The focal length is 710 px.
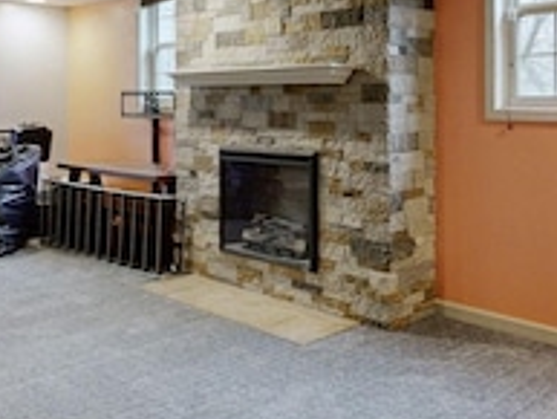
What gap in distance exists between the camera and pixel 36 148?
6802 millimetres

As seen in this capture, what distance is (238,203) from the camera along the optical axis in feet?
16.7

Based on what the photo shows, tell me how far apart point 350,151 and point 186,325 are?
138 centimetres

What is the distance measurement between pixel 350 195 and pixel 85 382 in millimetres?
1753

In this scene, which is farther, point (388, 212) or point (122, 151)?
point (122, 151)

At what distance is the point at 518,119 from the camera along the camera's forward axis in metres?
3.83

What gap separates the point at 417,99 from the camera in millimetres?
4177

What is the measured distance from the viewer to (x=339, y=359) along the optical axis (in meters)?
3.74

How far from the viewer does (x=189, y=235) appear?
5.51 meters

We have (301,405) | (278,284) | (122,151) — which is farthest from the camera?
(122,151)

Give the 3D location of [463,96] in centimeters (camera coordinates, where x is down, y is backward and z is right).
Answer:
(-68, -412, 111)

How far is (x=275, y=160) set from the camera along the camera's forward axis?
15.4 ft

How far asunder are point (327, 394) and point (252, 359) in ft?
1.83

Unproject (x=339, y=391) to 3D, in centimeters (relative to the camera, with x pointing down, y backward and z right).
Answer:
(79, -336, 29)

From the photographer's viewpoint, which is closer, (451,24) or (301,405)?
(301,405)

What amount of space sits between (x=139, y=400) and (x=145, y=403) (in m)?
0.04

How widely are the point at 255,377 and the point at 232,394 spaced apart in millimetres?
212

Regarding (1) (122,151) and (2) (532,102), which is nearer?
(2) (532,102)

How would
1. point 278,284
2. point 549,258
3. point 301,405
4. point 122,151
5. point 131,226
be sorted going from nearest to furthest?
point 301,405 → point 549,258 → point 278,284 → point 131,226 → point 122,151

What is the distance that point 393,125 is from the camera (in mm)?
4050

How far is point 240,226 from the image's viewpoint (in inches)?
200

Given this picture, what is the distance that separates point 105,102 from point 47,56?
0.91 metres

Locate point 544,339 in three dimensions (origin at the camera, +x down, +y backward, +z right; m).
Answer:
(0.67, -3.88, 1.44)
